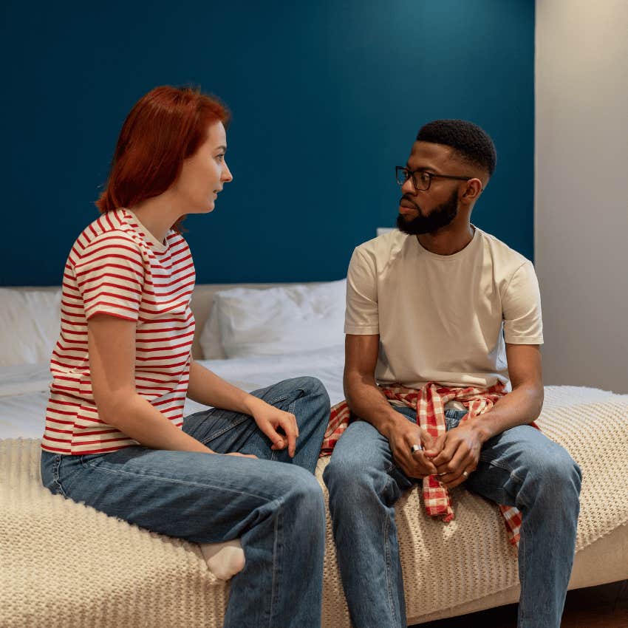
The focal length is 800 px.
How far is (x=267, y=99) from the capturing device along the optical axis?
143 inches

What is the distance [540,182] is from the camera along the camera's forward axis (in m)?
4.15

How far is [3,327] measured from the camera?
283 centimetres

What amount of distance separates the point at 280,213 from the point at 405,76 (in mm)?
927

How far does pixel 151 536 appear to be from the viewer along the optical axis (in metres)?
1.38

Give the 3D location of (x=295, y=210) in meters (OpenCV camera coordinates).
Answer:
(-0.09, -0.48, 3.72)

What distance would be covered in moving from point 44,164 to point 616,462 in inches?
97.6

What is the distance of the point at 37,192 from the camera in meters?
3.25

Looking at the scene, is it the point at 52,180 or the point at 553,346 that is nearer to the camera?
the point at 52,180

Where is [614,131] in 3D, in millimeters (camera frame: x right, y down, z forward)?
(1351, -819, 3621)

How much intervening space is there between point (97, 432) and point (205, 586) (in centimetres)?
32

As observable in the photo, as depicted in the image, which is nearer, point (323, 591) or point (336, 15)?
point (323, 591)

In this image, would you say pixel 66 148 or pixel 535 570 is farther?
pixel 66 148

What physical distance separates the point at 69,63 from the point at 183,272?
2111 millimetres

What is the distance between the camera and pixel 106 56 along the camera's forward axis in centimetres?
332

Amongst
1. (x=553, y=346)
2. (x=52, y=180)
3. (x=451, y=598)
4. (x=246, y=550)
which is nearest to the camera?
(x=246, y=550)

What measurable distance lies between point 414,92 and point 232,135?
95cm

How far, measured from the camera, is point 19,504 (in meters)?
1.38

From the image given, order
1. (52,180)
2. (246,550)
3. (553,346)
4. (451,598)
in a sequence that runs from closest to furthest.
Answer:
(246,550), (451,598), (52,180), (553,346)

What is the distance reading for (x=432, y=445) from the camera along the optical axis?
1.59m

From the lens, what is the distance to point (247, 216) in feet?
11.9

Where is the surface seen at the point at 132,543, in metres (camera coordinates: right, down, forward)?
(-0.30, 0.38, 1.35)

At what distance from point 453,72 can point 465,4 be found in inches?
13.8
